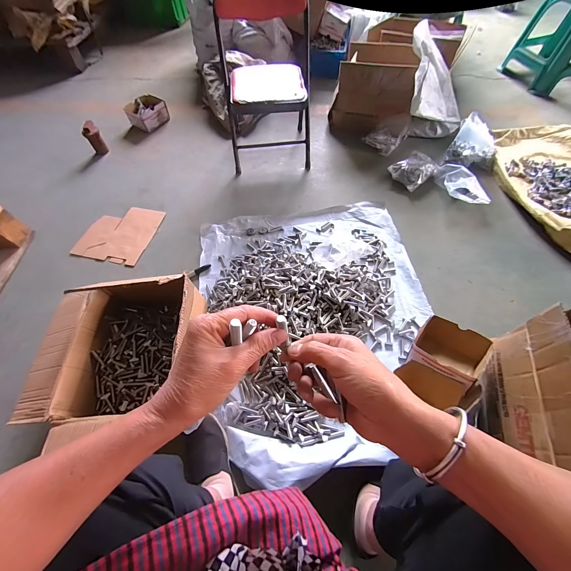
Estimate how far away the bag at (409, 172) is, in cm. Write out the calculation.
Endpoints: (396, 181), (429, 156)
True span ≈ 16.4 cm
Span in pixels = sqrt((429 - 396)^2 + (181 - 156)^2) = 41 px
Focal length ≈ 260 px
Depth = focal length * true span / span in pixels = 260 * 16.4 / 41 = 104.0 cm
